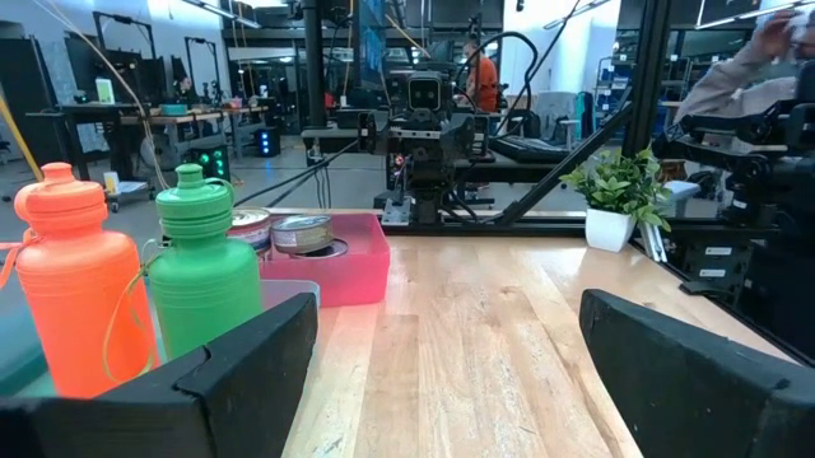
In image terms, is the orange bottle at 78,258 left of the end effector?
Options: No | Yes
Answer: Yes
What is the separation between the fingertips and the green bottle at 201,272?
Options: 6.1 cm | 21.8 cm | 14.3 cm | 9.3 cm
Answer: 21.8 cm
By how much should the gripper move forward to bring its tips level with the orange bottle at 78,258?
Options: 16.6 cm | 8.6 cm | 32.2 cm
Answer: 16.6 cm
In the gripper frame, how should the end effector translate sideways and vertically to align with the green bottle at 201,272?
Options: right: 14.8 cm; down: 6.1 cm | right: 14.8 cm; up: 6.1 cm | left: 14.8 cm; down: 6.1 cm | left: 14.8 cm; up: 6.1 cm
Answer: left: 14.8 cm; down: 6.1 cm
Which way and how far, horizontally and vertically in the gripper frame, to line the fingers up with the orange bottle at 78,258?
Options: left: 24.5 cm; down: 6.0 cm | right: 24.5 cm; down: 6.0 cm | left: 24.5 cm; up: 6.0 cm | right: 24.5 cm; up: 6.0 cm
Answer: left: 24.5 cm; down: 6.0 cm
